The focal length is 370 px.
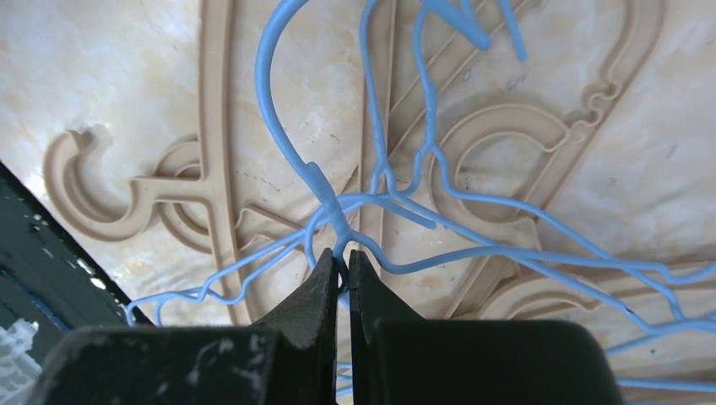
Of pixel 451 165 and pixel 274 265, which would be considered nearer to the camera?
pixel 451 165

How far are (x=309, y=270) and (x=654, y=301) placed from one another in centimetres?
21.8

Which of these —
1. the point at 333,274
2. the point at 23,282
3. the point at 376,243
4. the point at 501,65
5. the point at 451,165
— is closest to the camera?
the point at 333,274

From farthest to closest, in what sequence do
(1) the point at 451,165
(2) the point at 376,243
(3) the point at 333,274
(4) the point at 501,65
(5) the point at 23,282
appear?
1. (5) the point at 23,282
2. (2) the point at 376,243
3. (1) the point at 451,165
4. (4) the point at 501,65
5. (3) the point at 333,274

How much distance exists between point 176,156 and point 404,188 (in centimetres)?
14.6

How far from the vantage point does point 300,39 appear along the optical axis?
0.200m

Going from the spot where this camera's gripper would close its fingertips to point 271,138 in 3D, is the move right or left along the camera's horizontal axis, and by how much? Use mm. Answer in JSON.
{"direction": "left", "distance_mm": 49}

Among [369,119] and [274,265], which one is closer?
[369,119]

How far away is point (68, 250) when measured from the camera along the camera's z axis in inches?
10.80

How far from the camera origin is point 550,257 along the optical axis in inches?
8.61

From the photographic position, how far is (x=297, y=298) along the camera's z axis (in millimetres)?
92

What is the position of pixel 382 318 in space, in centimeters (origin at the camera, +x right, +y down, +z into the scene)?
(0.5, 2.5, 7.9)

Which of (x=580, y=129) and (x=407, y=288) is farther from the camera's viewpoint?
(x=407, y=288)

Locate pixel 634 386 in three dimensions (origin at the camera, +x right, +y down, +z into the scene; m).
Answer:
(0.188, 0.124, 0.245)

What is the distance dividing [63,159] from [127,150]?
0.041 meters

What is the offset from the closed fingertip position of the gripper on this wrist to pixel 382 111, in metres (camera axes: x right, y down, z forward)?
(0.017, -0.073, 0.057)

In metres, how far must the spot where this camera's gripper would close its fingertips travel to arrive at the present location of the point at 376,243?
0.087

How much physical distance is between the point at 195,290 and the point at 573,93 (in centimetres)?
27.7

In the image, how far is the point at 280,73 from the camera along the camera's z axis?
0.208m

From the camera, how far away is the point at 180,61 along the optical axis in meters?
0.213

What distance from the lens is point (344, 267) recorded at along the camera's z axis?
124mm

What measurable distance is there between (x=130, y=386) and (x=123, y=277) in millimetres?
297

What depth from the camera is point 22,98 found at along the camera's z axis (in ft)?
0.777

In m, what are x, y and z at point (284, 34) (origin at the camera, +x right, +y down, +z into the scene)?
(-0.041, -0.094, 0.200)

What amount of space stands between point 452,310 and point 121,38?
10.51 inches

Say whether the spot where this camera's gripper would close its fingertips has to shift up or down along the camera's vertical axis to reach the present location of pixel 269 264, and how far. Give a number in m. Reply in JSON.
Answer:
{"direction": "down", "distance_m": 0.021}

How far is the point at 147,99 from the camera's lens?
225mm
